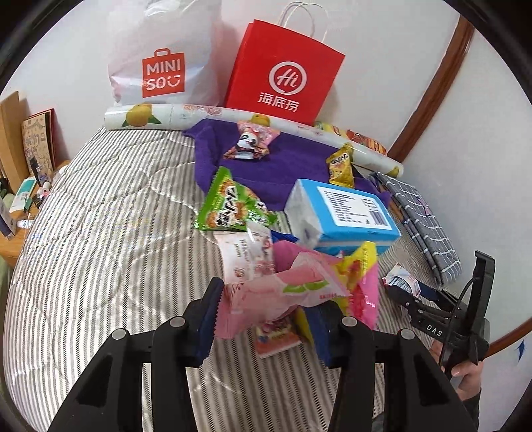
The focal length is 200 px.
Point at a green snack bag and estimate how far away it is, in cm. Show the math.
Pixel: (231, 204)
Opposite edges: (206, 196), (271, 224)
Span in the image = sqrt((271 - 206)^2 + (224 - 196)^2) = 71 px
Real span: about 7.7 cm
Distance = focal length * real span / span in the image = 200 * 7.7 / 71 = 21.7 cm
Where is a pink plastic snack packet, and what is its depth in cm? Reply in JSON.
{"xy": [255, 138], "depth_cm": 31.8}
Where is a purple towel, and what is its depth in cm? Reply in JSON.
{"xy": [294, 158], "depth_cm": 40.8}
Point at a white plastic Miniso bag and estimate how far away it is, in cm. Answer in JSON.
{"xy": [182, 68], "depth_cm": 27.6}
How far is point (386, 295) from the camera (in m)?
0.243
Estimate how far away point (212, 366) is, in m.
0.138
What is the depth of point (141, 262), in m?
0.176
